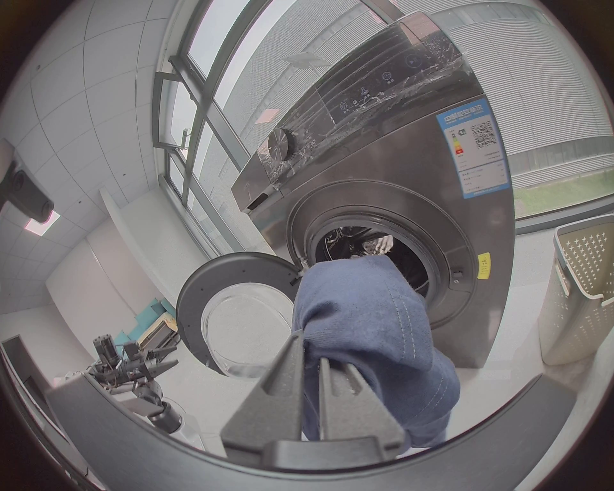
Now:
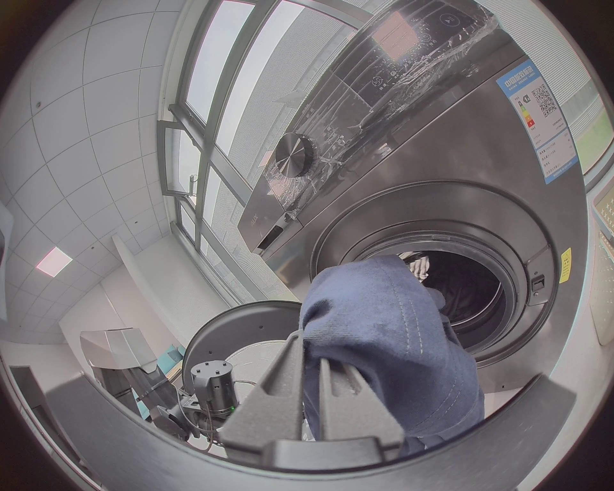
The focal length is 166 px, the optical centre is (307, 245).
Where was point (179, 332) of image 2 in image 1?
[163, 285]
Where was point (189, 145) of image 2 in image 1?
[185, 98]
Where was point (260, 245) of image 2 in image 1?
[249, 207]
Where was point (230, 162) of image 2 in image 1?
[225, 118]
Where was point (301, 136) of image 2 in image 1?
[288, 132]
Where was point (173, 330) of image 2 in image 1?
[158, 283]
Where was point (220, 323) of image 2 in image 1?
[212, 266]
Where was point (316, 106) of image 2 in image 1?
[301, 112]
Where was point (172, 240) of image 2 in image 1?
[159, 193]
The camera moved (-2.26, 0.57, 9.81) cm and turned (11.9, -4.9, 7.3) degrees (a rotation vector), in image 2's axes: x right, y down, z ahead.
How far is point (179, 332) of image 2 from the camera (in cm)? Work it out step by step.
In image 1: (163, 285)
Lens distortion: too large to triangulate
Depth by eye ≈ 219.6 cm
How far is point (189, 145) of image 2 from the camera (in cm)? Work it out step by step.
In image 1: (185, 98)
Lens distortion: too large to triangulate
Depth by eye ≈ 164.2 cm
